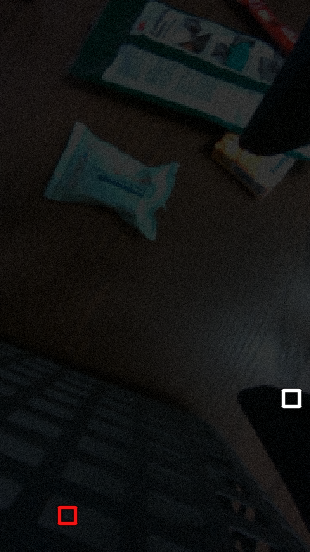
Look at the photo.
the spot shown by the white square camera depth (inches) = 3.7
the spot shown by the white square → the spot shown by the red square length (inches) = 3.3
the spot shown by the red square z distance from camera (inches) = 3.5
